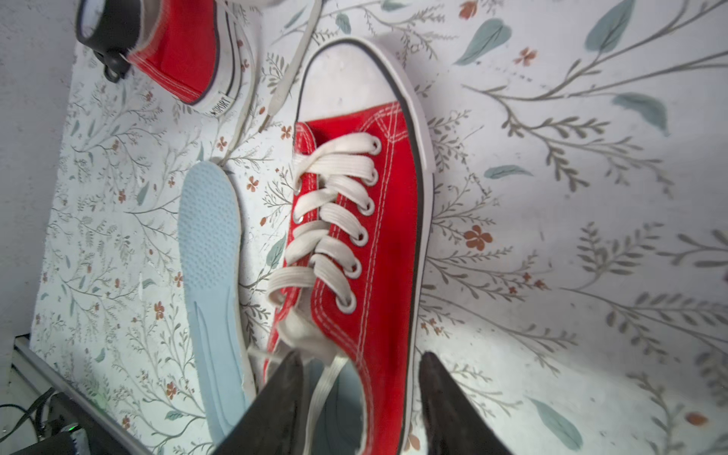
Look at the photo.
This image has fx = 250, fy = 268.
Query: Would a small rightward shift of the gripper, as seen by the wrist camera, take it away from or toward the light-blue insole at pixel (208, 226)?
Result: away from
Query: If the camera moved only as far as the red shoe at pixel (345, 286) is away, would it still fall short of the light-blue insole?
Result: yes
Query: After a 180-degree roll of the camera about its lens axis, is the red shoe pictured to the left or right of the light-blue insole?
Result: left
